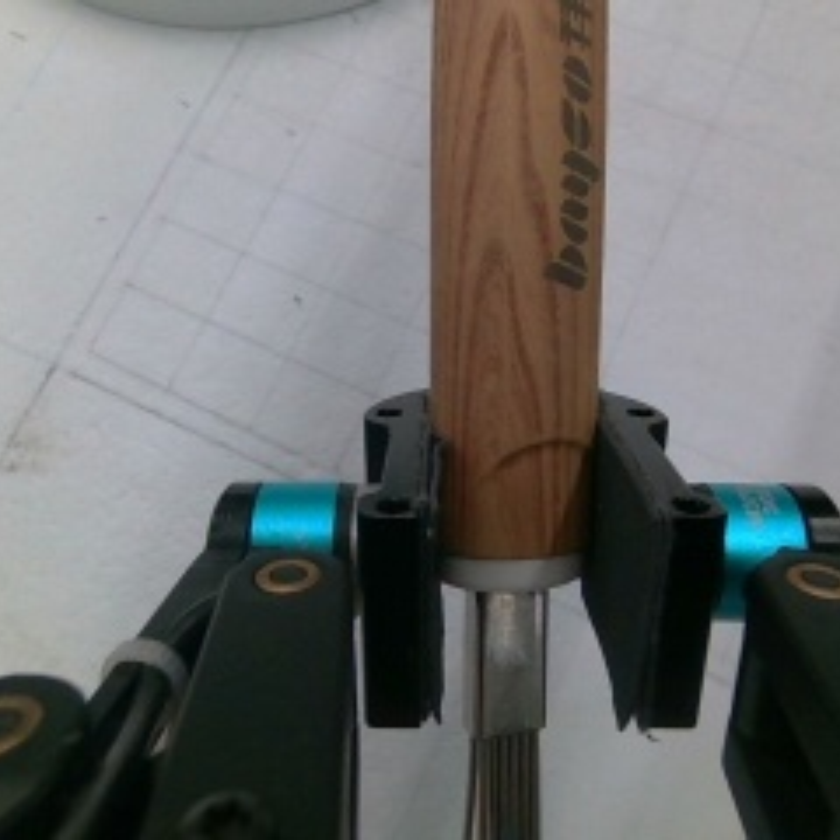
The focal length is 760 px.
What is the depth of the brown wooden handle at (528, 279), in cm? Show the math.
Real size ≈ 2.0 cm
Edge pixels: (431, 278), (599, 280)
Size in pixels = √((599 - 431)² + (280 - 278)²) = 168 px
Depth = focal length × real size / size in pixels = 760 × 2.0 / 168 = 9.0 cm
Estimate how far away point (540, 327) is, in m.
0.088
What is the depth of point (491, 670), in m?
0.091
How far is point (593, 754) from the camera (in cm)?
16.1
